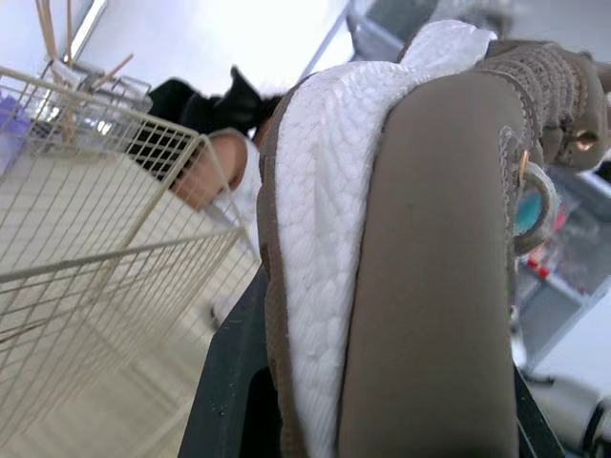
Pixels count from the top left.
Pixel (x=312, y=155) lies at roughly 2.4 in from the camera.
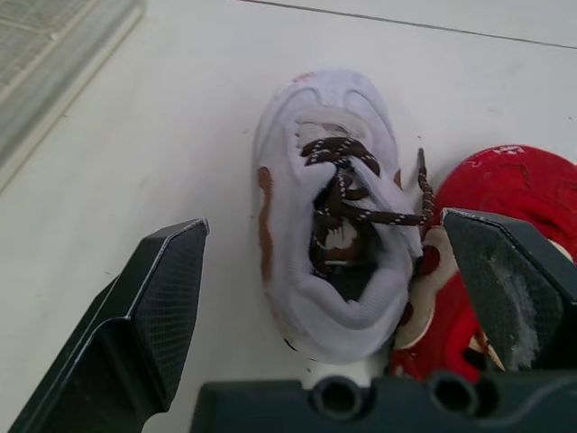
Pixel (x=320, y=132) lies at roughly 5.6 in from the camera.
